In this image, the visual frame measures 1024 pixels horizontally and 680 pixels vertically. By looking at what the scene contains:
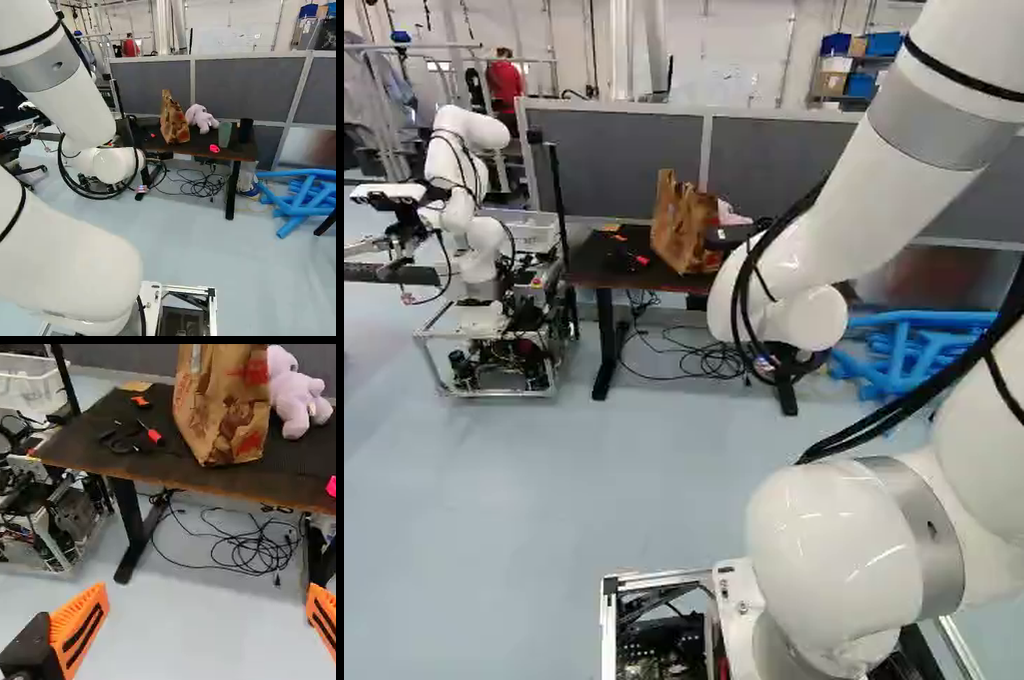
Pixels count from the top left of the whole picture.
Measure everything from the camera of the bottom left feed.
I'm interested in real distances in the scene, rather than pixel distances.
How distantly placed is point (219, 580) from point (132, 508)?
52.2cm

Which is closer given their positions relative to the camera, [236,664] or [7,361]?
[236,664]

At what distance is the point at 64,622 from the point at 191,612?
98.3 centimetres

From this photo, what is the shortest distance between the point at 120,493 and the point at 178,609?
548 mm

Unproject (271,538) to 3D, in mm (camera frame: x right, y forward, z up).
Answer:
(576, 1304, -144)

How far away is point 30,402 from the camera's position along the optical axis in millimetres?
1053

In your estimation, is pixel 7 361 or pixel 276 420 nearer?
pixel 276 420

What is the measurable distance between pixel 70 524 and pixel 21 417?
1.475 feet

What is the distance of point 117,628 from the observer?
101.6 centimetres

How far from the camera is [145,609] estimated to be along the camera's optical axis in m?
1.068

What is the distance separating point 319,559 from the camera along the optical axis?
1104mm

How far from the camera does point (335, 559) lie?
0.906 m

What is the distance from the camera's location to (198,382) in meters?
0.626

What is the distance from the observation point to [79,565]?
126.5cm

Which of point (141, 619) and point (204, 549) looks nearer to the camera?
point (141, 619)

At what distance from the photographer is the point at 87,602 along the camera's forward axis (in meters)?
0.157

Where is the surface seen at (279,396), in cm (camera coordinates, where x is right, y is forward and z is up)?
(33.9, 74.5, 35.0)
